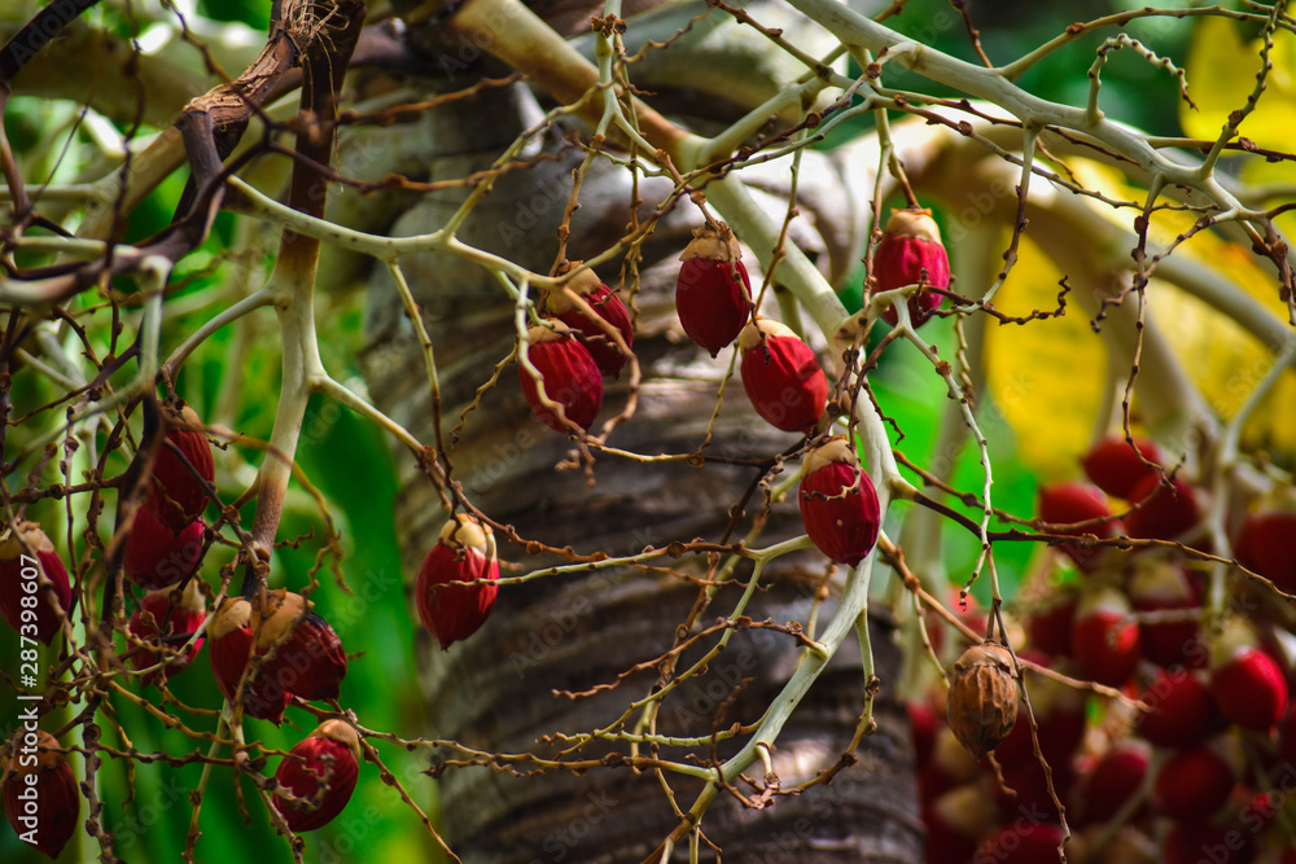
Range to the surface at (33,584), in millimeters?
510 millimeters.

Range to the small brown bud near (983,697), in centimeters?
46.5 centimeters.

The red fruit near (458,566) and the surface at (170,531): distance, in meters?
0.084 meters.

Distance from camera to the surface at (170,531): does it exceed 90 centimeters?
Nope.

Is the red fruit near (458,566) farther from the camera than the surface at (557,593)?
Nope.

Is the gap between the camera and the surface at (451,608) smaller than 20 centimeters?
Nope.

